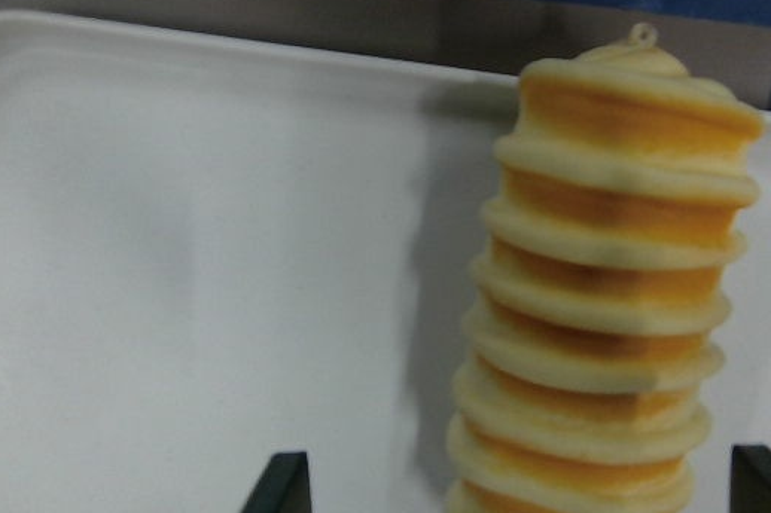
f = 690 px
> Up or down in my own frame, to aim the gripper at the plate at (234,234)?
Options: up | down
up
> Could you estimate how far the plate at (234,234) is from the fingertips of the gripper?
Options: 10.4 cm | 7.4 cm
10.4 cm
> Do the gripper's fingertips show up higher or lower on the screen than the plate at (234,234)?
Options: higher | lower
lower
